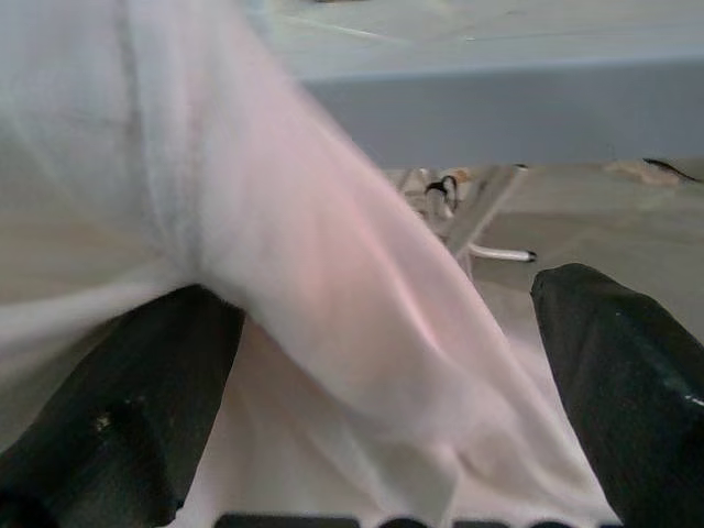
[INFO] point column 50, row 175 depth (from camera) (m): 0.07
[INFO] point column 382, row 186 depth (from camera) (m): 0.10
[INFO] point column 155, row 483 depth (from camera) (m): 0.06
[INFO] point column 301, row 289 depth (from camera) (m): 0.07
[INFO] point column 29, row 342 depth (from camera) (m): 0.07
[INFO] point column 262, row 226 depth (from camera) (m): 0.07
